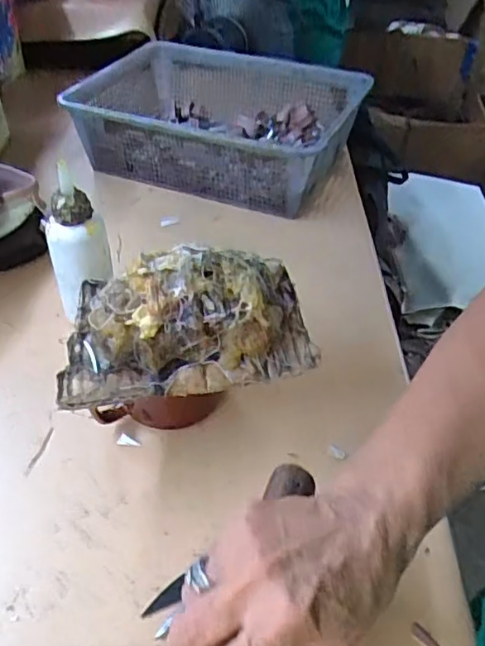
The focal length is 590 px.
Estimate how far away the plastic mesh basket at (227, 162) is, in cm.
72.7
